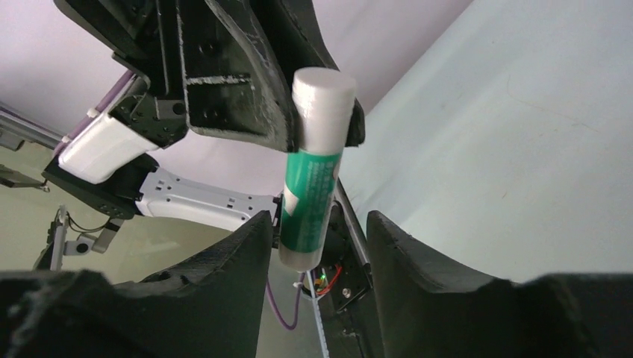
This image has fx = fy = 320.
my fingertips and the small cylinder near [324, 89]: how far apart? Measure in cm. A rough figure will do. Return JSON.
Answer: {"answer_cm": 7}
